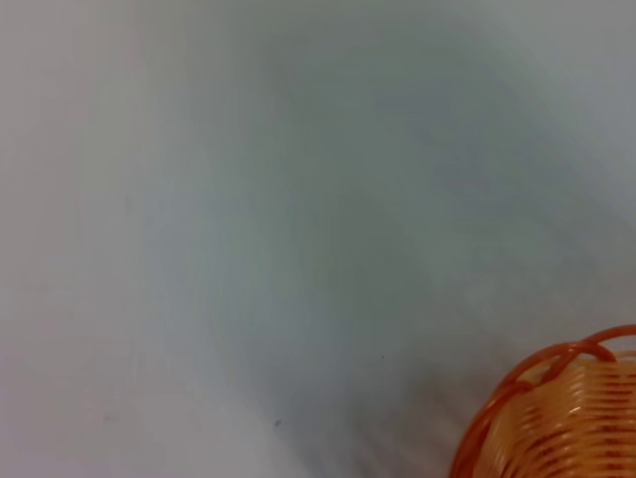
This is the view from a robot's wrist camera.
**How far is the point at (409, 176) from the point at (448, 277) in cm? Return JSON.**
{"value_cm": 4.0}

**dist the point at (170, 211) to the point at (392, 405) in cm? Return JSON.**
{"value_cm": 9.7}

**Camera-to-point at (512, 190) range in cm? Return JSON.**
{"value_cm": 23.6}

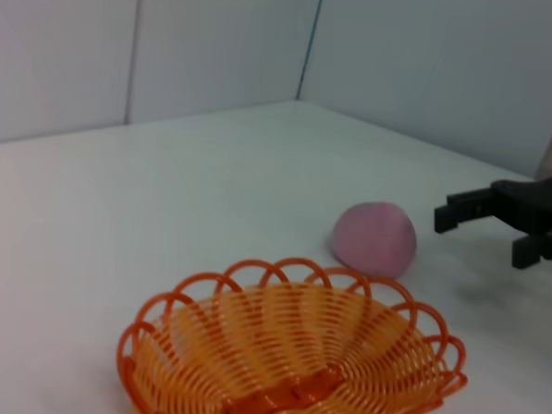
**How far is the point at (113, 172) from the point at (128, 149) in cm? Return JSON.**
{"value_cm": 6.2}

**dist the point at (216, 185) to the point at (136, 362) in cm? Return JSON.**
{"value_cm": 27.6}

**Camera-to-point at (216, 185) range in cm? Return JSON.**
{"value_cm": 50.1}

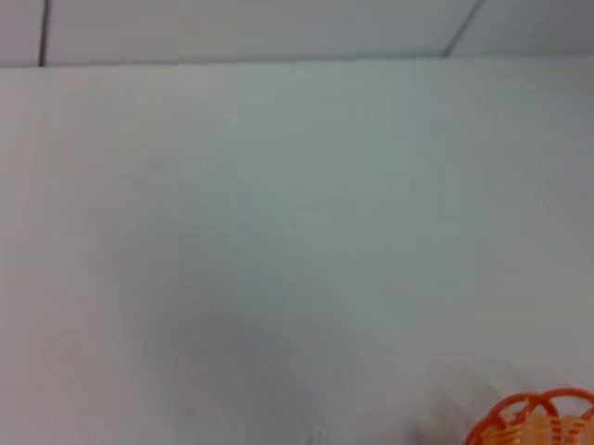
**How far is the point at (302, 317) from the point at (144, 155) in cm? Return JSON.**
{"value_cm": 12.2}

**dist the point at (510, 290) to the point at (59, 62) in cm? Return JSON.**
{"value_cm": 29.2}

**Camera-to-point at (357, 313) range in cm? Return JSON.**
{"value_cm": 27.7}

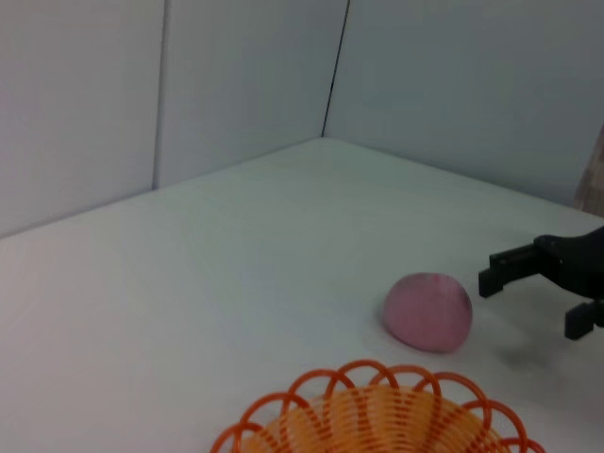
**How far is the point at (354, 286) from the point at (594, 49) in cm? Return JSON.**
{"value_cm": 47.0}

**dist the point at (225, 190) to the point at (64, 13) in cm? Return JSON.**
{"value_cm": 24.5}

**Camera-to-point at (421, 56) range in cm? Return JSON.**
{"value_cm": 77.9}

